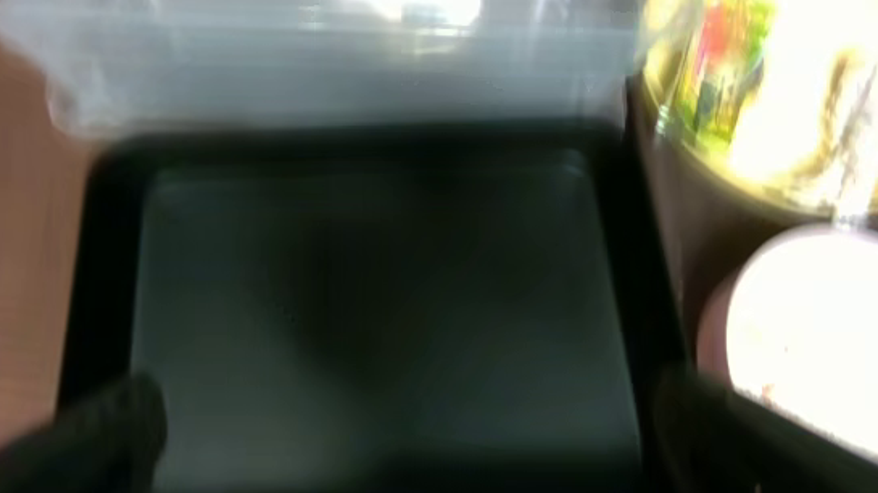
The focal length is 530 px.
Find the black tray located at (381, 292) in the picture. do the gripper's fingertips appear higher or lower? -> lower
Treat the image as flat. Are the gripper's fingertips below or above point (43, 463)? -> above
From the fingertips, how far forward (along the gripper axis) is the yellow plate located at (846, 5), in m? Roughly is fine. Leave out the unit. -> 0.28
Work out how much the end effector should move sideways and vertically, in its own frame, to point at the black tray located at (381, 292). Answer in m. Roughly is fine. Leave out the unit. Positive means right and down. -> (-0.01, 0.09)
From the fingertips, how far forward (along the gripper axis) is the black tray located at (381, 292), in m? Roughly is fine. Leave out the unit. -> 0.15
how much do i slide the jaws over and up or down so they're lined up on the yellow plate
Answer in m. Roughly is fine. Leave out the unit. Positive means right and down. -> (0.28, -0.04)
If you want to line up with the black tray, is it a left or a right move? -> left
